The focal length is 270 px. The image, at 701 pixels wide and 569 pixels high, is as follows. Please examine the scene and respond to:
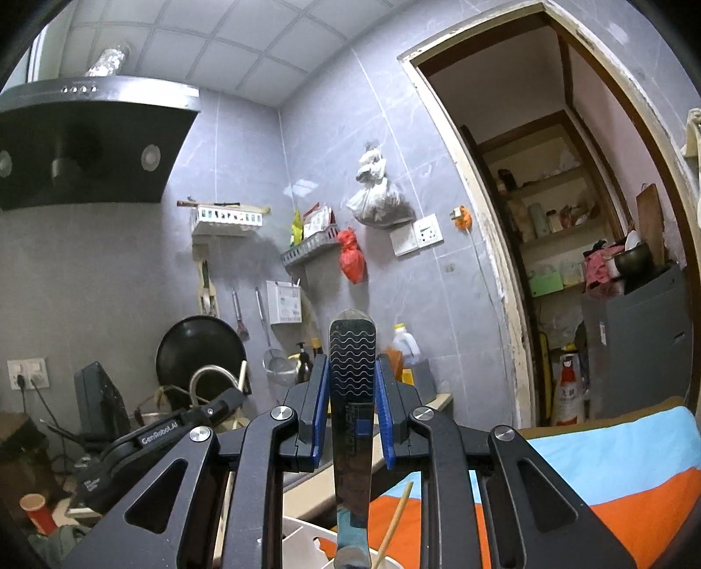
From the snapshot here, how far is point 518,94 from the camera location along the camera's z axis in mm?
1292

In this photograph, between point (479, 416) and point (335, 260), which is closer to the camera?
point (479, 416)

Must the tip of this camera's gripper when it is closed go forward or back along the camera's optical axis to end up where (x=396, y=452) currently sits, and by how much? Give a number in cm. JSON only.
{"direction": "back", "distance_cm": 6.4}

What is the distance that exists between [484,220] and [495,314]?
26.8 cm

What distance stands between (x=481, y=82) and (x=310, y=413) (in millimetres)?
2093

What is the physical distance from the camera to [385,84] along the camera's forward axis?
32.45 inches

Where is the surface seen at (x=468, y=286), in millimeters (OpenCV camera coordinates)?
(345, -17, 721)

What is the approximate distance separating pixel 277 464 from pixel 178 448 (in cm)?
2.8

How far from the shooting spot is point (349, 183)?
3.218 ft

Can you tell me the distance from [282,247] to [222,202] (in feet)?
1.059

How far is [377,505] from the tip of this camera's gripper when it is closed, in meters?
0.345

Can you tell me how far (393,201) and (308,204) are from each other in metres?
0.493

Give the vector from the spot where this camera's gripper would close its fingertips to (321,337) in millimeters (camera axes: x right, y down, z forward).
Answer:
(-110, 151, 990)

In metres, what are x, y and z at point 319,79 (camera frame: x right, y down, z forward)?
(-0.148, -1.099, 1.063)

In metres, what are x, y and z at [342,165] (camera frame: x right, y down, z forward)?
(-0.022, -0.512, 0.999)

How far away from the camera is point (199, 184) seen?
87.9 centimetres

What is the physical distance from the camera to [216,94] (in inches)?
39.47

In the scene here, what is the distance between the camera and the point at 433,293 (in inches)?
31.21

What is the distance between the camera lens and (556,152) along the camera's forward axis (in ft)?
4.431

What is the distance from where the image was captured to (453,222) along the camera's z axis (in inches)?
28.92

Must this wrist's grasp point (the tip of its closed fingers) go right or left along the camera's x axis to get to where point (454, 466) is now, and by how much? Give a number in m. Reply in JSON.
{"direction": "right", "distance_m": 0.026}

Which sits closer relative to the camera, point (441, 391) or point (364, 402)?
point (364, 402)

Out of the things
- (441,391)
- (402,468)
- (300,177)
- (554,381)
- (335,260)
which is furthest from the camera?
(554,381)

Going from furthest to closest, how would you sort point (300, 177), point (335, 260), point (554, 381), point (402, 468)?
point (554, 381) → point (300, 177) → point (335, 260) → point (402, 468)

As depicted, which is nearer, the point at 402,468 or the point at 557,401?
the point at 402,468

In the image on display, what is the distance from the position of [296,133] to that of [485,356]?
1.293m

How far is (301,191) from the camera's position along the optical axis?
1175 millimetres
